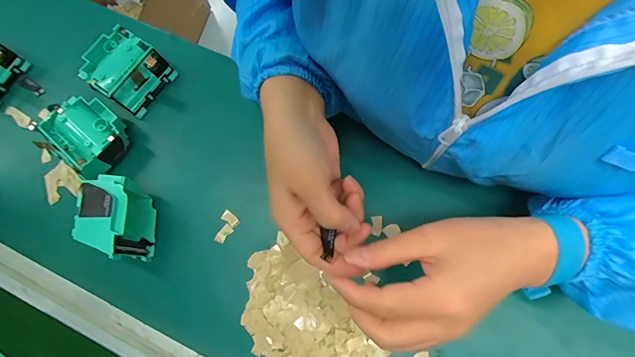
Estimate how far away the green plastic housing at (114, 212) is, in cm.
35.4
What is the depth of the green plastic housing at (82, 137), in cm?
39.0
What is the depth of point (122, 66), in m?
0.386
